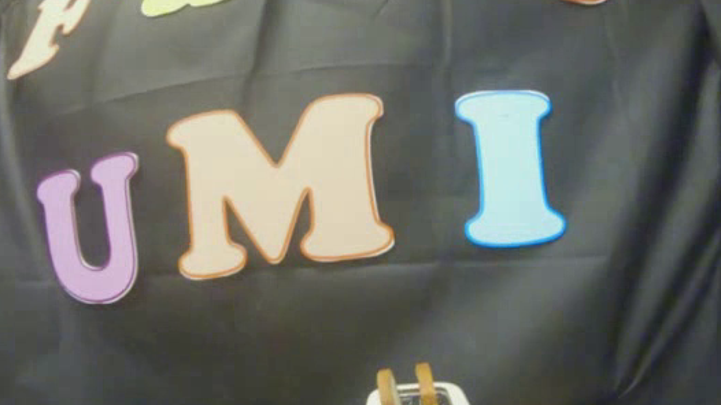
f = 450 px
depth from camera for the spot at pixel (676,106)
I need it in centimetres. 72.6 centimetres.
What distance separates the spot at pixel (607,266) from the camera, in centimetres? 69.6 centimetres.
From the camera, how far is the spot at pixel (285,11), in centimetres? 83.8 centimetres.
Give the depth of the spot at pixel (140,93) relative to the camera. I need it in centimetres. 80.4 centimetres.
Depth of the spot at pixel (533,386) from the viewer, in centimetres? 67.9 centimetres.
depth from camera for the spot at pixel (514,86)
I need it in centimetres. 79.7 centimetres.
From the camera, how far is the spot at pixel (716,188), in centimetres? 68.0 centimetres.
